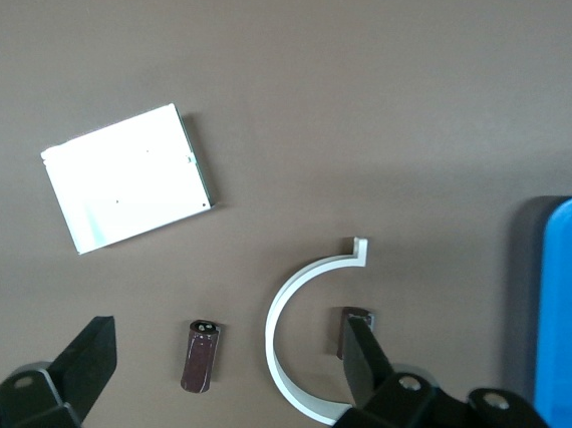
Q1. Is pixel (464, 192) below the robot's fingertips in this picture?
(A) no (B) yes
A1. A

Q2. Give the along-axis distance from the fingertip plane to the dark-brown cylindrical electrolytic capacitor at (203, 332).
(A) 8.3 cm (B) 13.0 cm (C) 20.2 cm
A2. C

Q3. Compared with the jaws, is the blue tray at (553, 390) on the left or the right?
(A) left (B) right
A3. B

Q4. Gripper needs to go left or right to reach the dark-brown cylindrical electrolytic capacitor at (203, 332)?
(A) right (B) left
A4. B

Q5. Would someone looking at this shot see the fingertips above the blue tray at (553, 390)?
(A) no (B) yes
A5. B

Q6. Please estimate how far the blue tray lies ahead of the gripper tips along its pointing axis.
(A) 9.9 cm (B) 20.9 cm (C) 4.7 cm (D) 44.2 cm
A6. B

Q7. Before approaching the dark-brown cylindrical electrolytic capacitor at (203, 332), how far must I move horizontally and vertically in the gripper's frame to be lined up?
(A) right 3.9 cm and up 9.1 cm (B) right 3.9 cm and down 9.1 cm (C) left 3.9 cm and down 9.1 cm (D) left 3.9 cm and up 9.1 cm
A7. C

